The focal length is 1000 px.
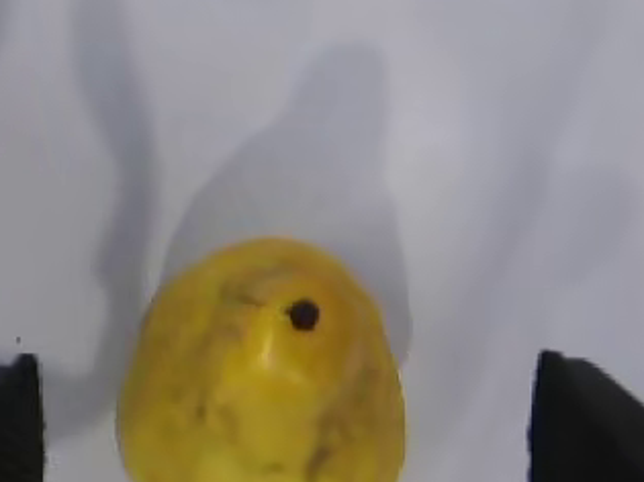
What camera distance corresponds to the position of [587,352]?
29.4 centimetres

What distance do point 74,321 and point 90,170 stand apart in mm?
43

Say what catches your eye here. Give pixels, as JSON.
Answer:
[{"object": "pear", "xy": [262, 401]}]

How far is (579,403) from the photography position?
4.14 inches

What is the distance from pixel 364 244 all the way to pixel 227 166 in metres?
0.045

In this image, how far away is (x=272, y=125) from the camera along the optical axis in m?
0.284

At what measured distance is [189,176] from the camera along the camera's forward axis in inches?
11.11

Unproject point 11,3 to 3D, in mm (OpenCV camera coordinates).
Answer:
(-86, -66, 276)

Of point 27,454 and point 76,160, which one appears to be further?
point 76,160

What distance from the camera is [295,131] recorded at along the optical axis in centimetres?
28.5

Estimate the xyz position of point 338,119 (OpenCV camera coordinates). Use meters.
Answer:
(0.005, -0.035, 0.286)

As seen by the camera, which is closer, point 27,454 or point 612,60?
point 27,454

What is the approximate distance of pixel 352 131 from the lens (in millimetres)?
286

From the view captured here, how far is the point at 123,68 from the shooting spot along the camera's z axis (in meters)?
0.280

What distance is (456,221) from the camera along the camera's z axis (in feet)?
0.950

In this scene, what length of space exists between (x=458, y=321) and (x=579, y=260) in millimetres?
39

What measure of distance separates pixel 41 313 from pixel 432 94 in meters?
0.127
